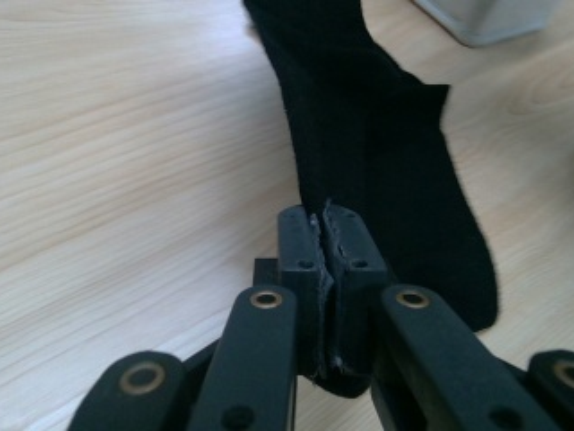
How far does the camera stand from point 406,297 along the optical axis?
7.5cm

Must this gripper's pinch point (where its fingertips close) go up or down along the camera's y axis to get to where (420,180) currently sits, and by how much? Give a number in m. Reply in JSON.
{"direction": "up", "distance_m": 0.028}

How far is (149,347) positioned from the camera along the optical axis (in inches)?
6.39

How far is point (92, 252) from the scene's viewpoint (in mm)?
179

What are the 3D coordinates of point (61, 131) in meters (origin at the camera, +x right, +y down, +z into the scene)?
(-0.125, -0.046, 0.211)

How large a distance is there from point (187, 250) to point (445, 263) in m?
0.134

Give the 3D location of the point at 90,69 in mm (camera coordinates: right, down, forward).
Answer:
(-124, -92, 240)

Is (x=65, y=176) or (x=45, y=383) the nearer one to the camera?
(x=45, y=383)

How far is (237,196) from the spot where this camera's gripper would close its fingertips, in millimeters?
103

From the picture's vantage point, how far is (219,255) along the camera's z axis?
19.0 centimetres

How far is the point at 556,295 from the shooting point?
212 millimetres

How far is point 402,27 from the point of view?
32.6cm

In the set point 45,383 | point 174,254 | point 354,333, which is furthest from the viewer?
point 174,254

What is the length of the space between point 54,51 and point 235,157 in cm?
14.0

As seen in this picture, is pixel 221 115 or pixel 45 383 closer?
pixel 45 383

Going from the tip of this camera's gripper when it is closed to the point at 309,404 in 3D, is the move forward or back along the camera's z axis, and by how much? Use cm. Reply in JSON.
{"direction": "forward", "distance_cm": 4.8}

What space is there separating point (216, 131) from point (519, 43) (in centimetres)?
28.7

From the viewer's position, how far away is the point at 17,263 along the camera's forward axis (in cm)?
17.0

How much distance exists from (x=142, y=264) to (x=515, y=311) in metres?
0.189

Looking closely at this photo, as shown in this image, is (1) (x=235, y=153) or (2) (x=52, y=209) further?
(1) (x=235, y=153)

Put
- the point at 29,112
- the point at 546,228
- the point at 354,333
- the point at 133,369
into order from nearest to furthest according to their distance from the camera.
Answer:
the point at 133,369 < the point at 354,333 < the point at 29,112 < the point at 546,228

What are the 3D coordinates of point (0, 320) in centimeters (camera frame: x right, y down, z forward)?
(-11.9, 4.4, 15.7)

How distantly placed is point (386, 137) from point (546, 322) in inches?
5.24

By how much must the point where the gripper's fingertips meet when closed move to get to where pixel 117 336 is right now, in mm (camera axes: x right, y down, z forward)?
(-78, 44, 48)

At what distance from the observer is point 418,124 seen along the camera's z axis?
259mm

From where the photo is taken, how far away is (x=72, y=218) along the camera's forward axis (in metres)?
0.186

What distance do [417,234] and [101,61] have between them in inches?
8.70
